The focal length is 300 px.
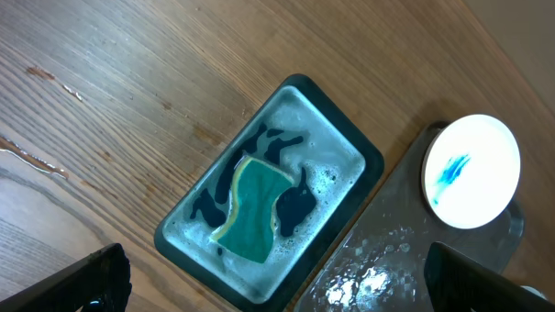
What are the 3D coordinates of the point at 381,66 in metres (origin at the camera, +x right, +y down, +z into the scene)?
(0.159, -0.137, 0.454)

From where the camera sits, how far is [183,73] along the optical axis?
0.36 m

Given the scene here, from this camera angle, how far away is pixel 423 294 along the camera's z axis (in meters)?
0.48

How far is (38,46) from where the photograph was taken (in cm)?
31.8

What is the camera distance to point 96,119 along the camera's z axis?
1.103 feet

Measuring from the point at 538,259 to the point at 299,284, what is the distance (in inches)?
19.73

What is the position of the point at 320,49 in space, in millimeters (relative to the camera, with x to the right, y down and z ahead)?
(61, -152, 422)

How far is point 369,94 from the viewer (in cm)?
44.8

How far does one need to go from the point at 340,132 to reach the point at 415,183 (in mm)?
158

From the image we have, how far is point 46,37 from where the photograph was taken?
1.049 ft

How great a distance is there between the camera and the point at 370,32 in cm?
44.8

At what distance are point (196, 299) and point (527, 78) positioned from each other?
68.6 cm

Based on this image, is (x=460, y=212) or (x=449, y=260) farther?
(x=460, y=212)

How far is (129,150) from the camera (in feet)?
1.14

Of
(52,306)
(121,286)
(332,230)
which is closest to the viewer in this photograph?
(52,306)

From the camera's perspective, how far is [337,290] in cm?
43.3

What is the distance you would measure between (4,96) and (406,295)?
590mm

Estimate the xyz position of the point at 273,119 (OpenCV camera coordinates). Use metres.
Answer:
(-0.005, -0.048, 0.396)

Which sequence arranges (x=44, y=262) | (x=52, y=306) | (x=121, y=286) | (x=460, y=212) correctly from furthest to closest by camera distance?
(x=460, y=212), (x=44, y=262), (x=121, y=286), (x=52, y=306)

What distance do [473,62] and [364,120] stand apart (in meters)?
0.25

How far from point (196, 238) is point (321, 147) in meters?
0.20

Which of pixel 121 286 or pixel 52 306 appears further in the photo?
pixel 121 286

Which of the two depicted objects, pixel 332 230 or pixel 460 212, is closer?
pixel 332 230
